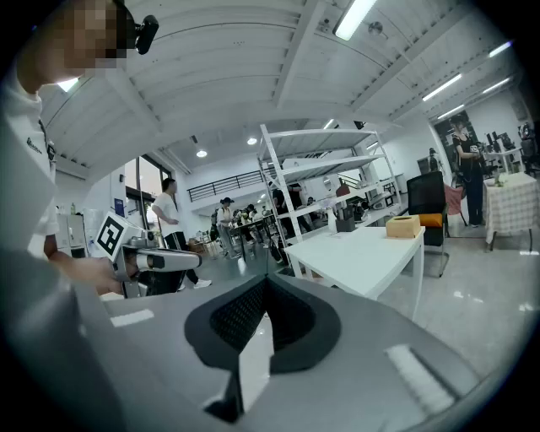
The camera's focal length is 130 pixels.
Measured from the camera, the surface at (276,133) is 123.2 centimeters away.
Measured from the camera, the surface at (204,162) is 609.4 centimeters away.
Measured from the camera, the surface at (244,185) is 654.1 centimeters away.
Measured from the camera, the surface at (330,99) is 194.5 centimeters away.
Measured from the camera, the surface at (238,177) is 648.7 centimeters away.
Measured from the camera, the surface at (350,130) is 145.9 centimeters away.
